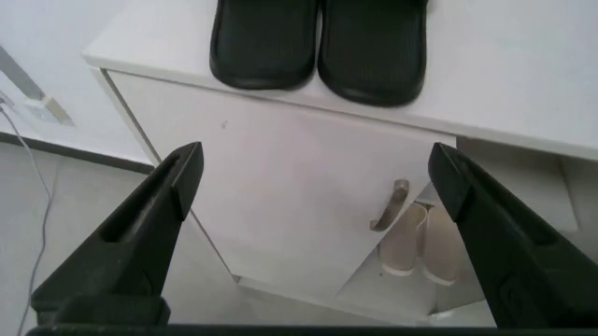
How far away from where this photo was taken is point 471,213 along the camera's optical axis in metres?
0.101

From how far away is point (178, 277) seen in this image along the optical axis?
83.6 centimetres

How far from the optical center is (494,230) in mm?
89

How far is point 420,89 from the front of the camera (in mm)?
249

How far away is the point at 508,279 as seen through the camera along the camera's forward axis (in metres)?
0.084

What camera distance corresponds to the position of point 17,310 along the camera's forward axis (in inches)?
31.78

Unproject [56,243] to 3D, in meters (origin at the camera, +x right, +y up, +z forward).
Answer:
(-0.703, -0.219, 0.889)

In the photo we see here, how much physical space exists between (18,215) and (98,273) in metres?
1.189

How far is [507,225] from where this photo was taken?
0.085 metres

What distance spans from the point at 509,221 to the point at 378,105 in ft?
0.553

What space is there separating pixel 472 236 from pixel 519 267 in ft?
0.070

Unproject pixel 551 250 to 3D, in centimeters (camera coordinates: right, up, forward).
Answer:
(6.4, -2.1, 7.6)

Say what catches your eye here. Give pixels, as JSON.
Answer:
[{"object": "low shelf", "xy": [402, 297]}]

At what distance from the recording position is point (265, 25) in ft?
0.837

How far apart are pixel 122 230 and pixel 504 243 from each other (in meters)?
0.106
